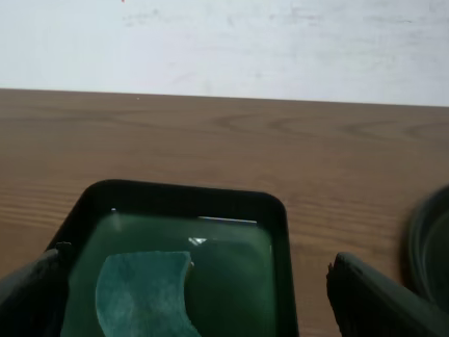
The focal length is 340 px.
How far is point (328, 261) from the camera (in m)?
0.300
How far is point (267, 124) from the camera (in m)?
0.519
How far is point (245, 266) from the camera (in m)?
0.291
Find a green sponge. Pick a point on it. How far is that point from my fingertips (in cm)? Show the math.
Where the fingertips would meet: pixel (195, 269), depth ≈ 9.5 cm
Green sponge: pixel (139, 290), depth ≈ 23.8 cm
Ahead = object depth - fingertip depth = 23.8 - 9.5 = 14.3 cm
Right of the fingertips ≈ -4.1 cm
Down from the fingertips ≈ 6.6 cm
Straight-line distance = √(ahead² + right² + down²) = √(14.3² + (-4.1)² + 6.6²) = 16.3 cm
